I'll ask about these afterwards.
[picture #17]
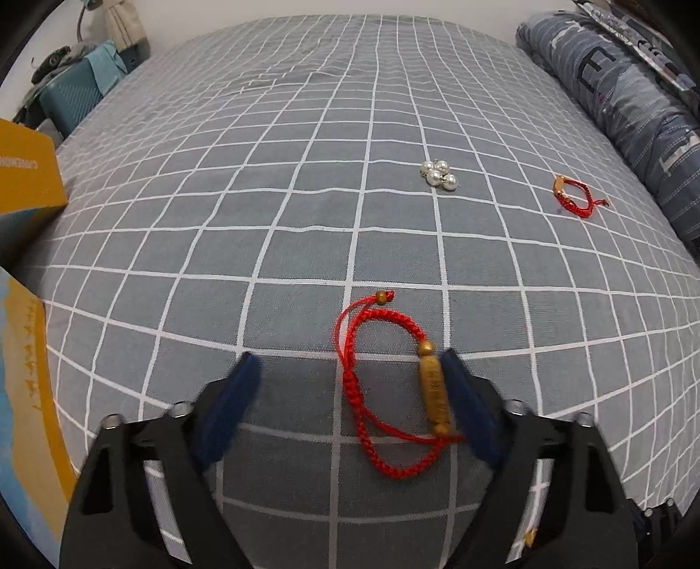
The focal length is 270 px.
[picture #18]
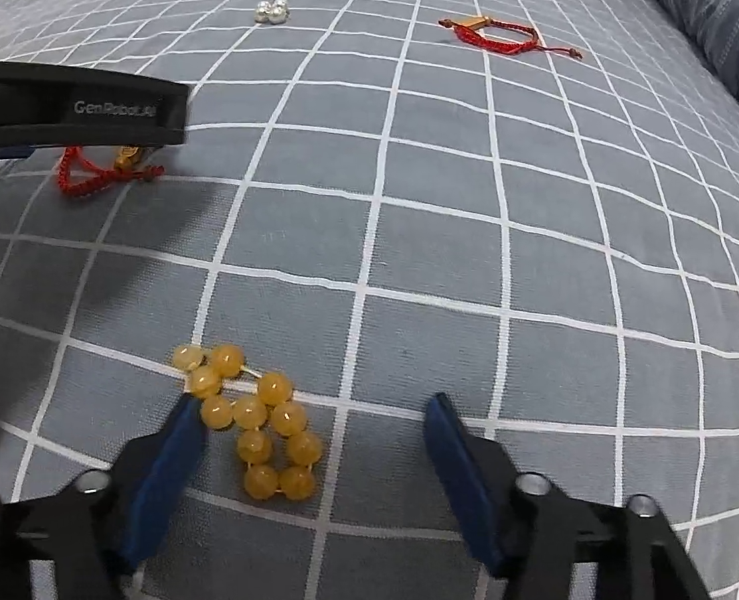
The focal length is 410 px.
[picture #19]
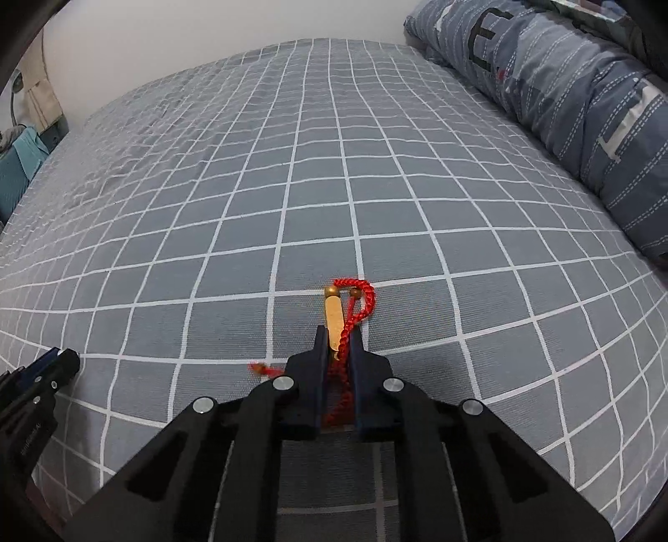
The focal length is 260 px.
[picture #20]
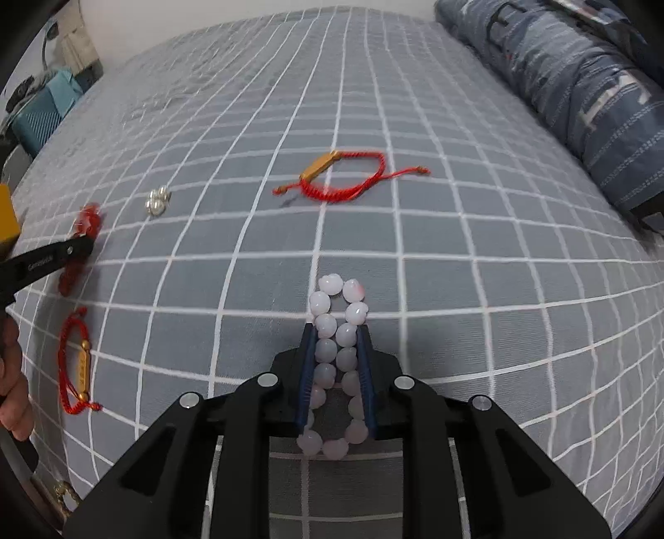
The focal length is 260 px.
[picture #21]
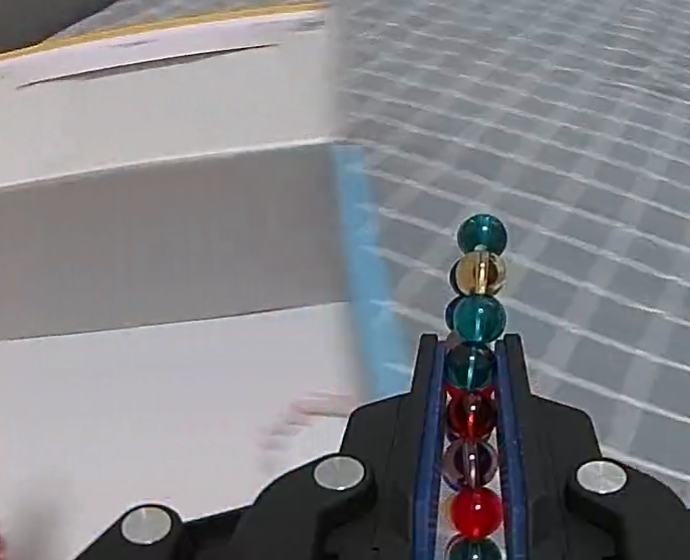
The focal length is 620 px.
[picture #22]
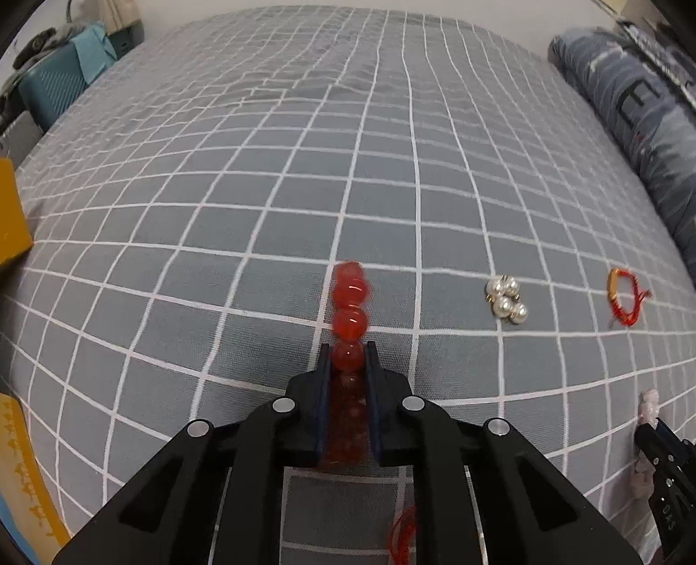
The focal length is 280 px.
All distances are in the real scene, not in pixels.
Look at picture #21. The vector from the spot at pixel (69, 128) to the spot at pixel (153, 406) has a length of 28.9 centimeters.
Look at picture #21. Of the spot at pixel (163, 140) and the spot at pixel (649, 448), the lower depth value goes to the spot at pixel (649, 448).
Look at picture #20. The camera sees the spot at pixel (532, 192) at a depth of 18.5 centimeters.
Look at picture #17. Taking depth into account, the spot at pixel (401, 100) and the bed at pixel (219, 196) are 25.0 centimeters apart.
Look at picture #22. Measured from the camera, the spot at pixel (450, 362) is 12.7 centimeters away.
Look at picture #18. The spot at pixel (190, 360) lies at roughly 11.3 centimeters from the camera.
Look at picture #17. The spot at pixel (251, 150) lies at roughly 20.2 centimeters from the camera.
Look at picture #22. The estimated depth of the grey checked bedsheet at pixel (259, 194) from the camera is 17.8 centimeters.
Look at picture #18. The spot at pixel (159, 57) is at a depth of 19.4 centimeters.
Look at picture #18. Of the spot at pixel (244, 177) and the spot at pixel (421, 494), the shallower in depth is the spot at pixel (421, 494).
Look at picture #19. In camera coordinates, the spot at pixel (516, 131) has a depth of 31.0 centimeters.
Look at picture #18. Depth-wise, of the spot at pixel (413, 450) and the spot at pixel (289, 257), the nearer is the spot at pixel (413, 450).
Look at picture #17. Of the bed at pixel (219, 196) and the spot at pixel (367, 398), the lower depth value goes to the spot at pixel (367, 398).
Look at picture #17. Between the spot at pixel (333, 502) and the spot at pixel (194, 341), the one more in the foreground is the spot at pixel (333, 502).
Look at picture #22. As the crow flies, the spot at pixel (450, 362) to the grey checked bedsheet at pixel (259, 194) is 15.9 centimeters.
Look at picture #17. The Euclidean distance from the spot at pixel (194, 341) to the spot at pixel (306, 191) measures 11.7 centimeters.
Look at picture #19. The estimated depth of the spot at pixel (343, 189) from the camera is 19.4 centimeters.
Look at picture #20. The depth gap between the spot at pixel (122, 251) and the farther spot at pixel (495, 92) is 19.3 centimeters.
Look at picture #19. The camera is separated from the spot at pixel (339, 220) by 17.1 centimeters.
